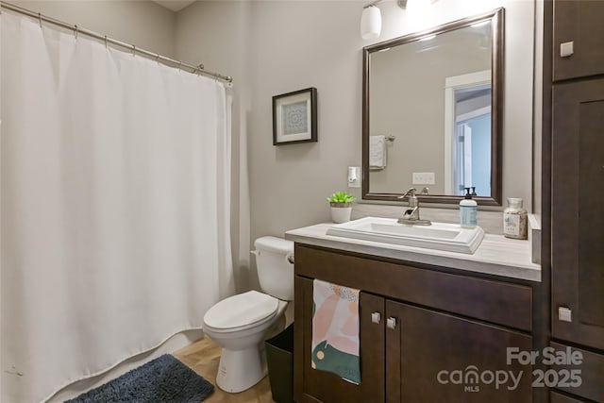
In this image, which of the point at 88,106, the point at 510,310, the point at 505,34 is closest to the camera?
the point at 510,310

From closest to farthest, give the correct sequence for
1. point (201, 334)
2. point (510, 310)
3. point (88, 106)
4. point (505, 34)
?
point (510, 310) → point (505, 34) → point (88, 106) → point (201, 334)

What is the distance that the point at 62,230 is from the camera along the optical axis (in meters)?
1.51

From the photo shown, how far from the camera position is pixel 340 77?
5.96ft

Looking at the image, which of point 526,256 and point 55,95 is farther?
point 55,95

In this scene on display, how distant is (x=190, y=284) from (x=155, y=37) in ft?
6.91

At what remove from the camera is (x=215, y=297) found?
86.0 inches

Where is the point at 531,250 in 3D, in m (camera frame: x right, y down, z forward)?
(0.73, 0.16, 0.96)

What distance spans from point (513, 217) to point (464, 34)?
87cm

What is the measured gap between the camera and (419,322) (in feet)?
3.51

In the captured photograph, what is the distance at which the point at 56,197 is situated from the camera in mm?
1480

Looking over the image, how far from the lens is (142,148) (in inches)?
70.6

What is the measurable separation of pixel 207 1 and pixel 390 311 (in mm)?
2646

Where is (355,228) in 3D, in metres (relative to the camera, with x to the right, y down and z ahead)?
(0.24, 0.12, 1.37)

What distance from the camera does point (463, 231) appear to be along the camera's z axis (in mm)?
1239

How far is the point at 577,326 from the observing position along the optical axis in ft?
2.60

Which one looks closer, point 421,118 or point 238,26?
point 421,118

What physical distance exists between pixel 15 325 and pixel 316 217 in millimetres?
1587

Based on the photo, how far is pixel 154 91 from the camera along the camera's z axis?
1839 mm

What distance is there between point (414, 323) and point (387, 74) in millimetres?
1261

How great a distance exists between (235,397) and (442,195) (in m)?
1.51

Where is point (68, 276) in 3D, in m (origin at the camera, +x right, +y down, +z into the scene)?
(-1.18, 0.38, 1.53)

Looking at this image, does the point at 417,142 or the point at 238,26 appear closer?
the point at 417,142
